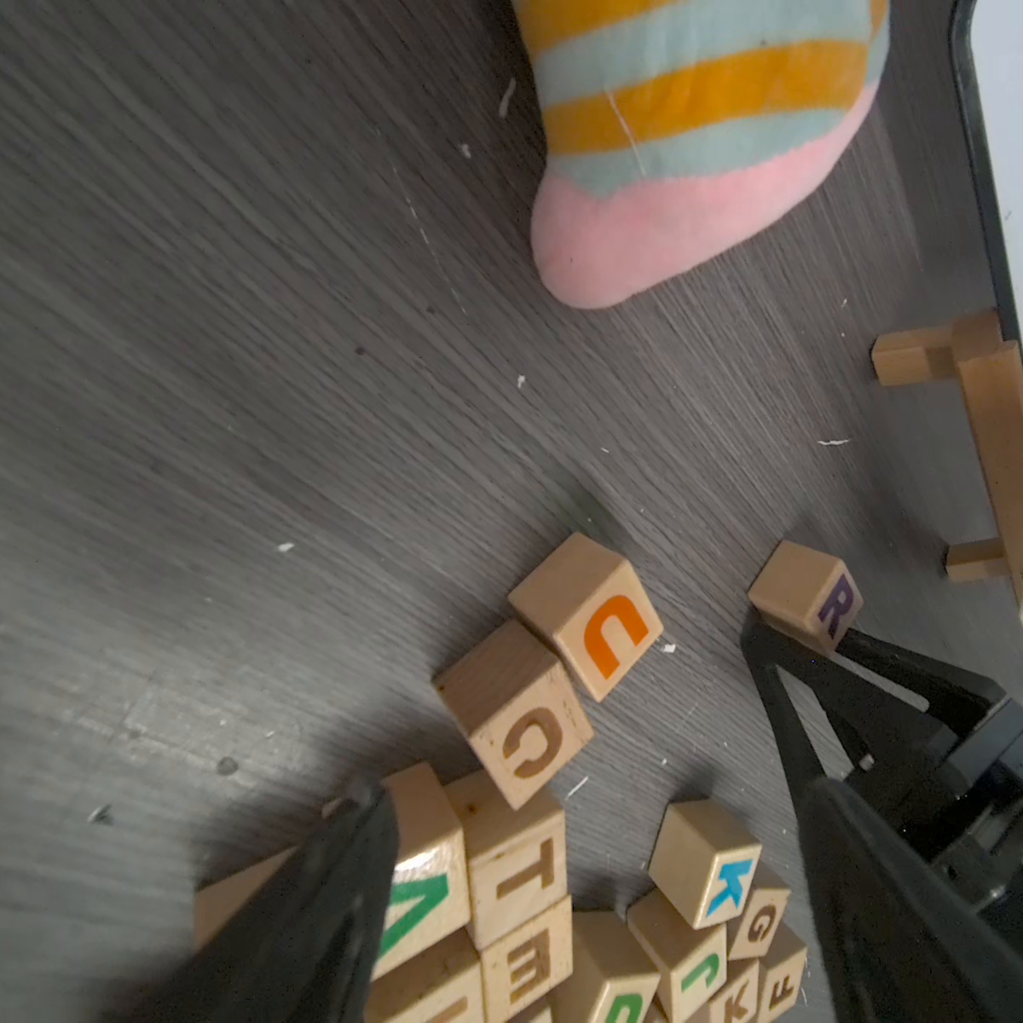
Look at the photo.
The real-world width of the block at (581, 602) is close to 38mm.
Along the camera's viewing axis, the wooden easel at (962, 349) is 221mm out.
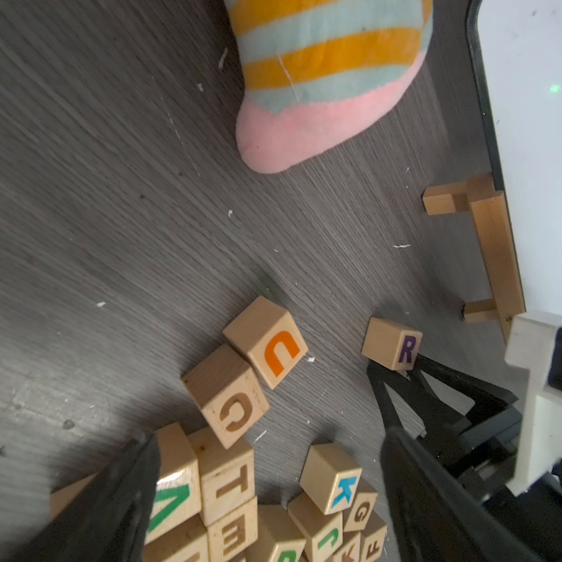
Along the camera's viewing axis, the pink plush toy at (332, 57) is 103mm out.
